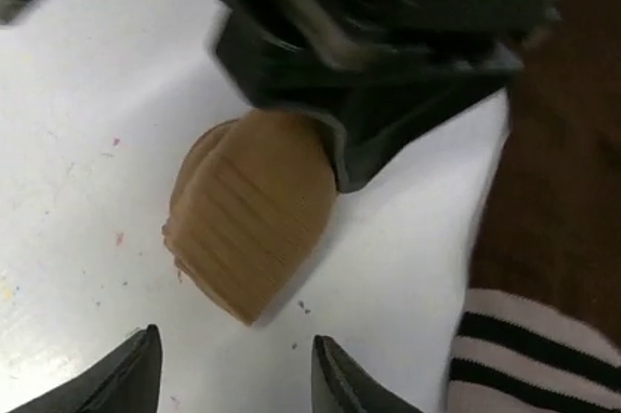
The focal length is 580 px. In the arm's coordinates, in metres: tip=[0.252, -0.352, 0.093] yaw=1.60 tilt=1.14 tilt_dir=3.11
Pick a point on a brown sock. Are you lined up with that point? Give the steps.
Brown sock: pixel (255, 191)
Spot straight below the gripper: (215, 373)
Gap right in the picture: about 0.009 m
Gap up in the picture: about 0.056 m
Picture right, in the arm's axes = (cos(yaw), sin(yaw)) = (cos(1.60), sin(1.60)) = (-0.029, 1.000)
Picture up, in the arm's axes = (-sin(yaw), cos(yaw)) = (-1.000, -0.029)
Move = gap right * picture right + gap up * picture up = 0.009 * (-0.029, 1.000) + 0.056 * (-1.000, -0.029) = (-0.056, 0.007) m
Target = tip + move = (0.252, -0.352) + (-0.056, 0.007) = (0.196, -0.345) m
Distance to move = sqrt((-0.056)^2 + 0.007^2) = 0.056 m
Lined up (within 0.02 m)? 0.056 >= 0.02, so no
